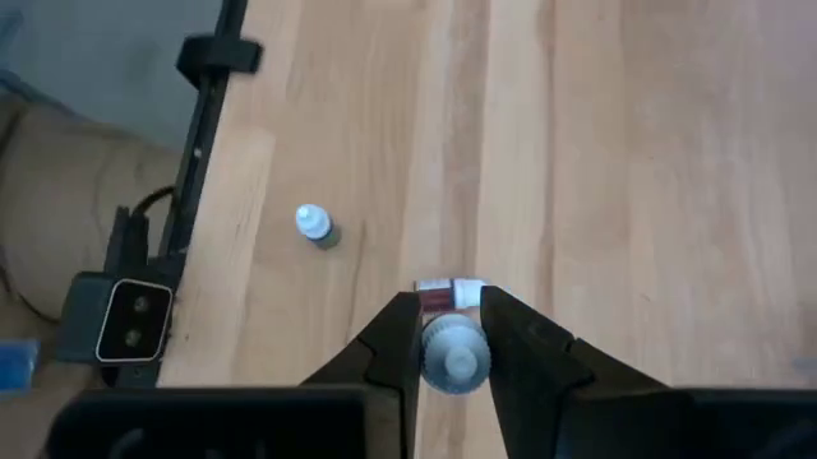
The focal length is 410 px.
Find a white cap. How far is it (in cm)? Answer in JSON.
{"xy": [313, 221], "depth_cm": 22.0}
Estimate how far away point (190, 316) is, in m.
0.25
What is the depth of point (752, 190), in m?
0.25
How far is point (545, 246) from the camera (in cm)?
25.1
